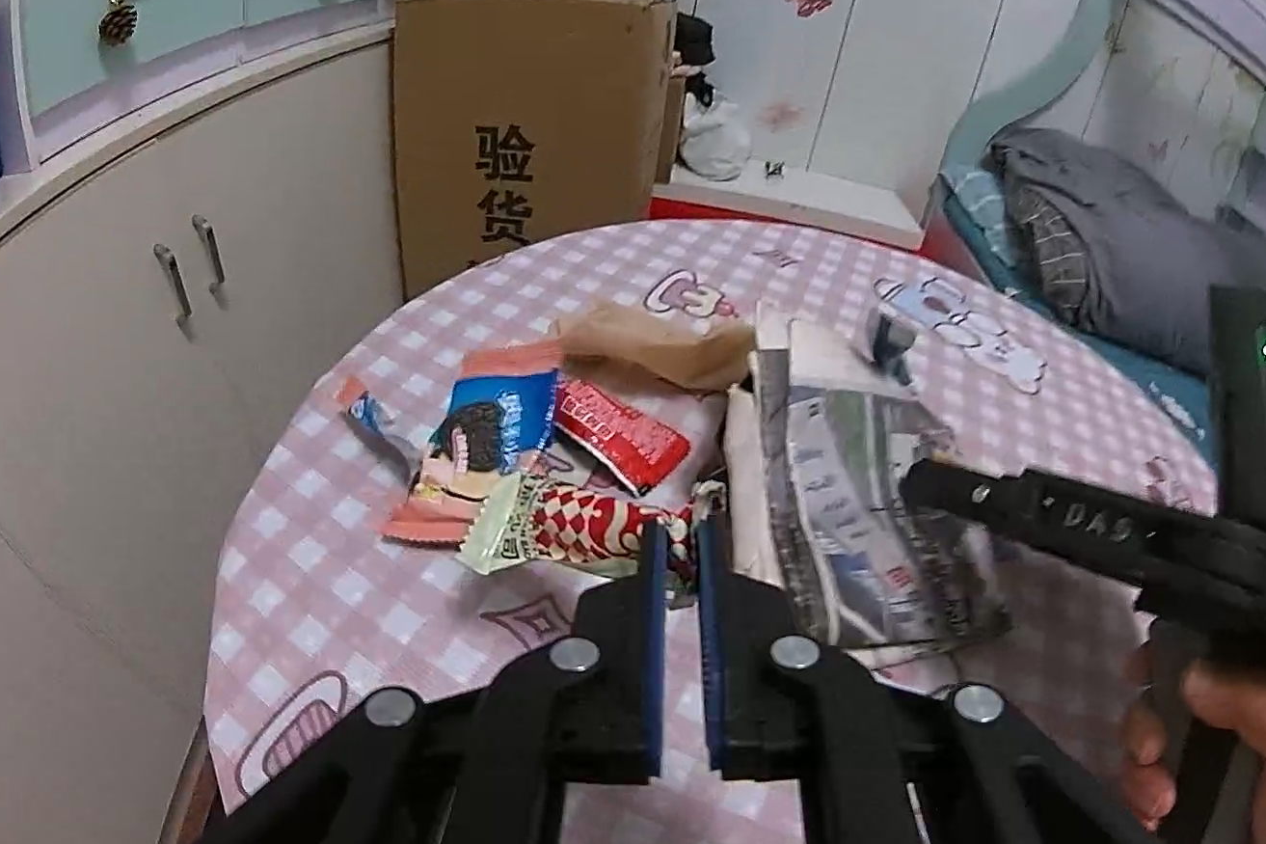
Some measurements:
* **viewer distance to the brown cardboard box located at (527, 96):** 83.6 cm.
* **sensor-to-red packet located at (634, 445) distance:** 23.5 cm.
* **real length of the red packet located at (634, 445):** 5.3 cm.
